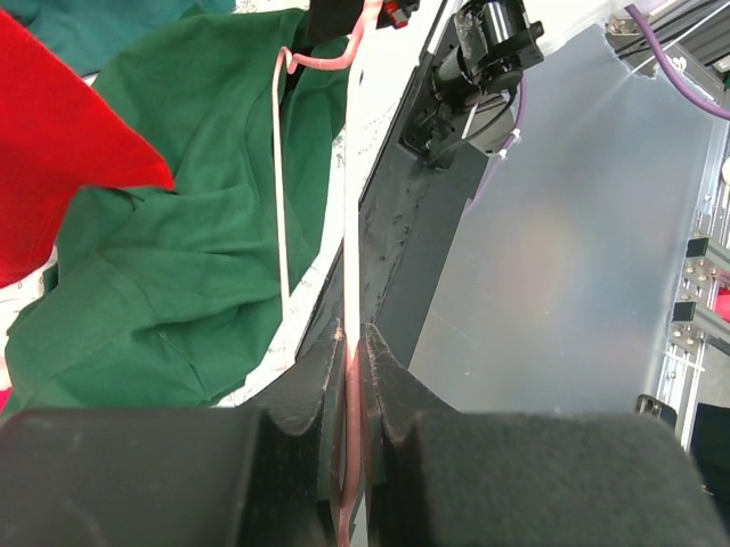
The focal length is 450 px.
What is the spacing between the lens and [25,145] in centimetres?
19.8

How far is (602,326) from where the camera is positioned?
0.60 meters

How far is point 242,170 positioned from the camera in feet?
1.26

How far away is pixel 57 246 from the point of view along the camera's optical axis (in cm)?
32.2

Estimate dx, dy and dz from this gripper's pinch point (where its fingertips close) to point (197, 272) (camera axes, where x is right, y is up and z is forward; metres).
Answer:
(-0.117, 0.022, 0.184)

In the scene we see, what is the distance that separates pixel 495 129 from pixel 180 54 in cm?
37.8

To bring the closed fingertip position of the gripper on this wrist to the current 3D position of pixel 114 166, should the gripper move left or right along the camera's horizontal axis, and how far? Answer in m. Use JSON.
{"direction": "left", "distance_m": 0.131}

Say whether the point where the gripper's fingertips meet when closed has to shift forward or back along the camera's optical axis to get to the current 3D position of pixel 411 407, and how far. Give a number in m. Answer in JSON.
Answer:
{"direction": "back", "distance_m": 0.071}

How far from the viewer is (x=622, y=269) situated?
24.74 inches

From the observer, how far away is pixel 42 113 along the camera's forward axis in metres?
0.18

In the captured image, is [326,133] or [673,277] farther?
[673,277]

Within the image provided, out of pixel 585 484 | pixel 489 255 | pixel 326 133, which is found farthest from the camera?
pixel 489 255

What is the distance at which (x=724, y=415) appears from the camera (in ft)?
2.18

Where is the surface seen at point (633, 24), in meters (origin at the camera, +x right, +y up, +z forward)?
(0.409, 0.373, 0.650)

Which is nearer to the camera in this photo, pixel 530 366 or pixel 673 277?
pixel 530 366

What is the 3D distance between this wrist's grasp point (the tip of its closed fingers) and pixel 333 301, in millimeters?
316

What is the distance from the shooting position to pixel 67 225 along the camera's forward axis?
0.32 metres

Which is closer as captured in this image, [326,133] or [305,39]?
[305,39]

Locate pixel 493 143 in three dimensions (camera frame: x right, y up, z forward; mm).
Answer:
(173, 170, 562)

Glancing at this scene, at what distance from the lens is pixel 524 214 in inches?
22.53

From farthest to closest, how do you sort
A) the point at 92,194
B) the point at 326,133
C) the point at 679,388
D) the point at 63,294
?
the point at 679,388
the point at 326,133
the point at 92,194
the point at 63,294

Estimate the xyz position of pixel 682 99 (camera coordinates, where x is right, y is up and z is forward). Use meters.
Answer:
(0.530, 0.289, 0.717)

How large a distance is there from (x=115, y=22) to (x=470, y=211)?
41.4cm

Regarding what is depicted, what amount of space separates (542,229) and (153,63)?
47.7 cm

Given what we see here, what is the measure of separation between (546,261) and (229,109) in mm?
424

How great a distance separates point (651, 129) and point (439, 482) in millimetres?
827

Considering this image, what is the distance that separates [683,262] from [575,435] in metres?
0.81
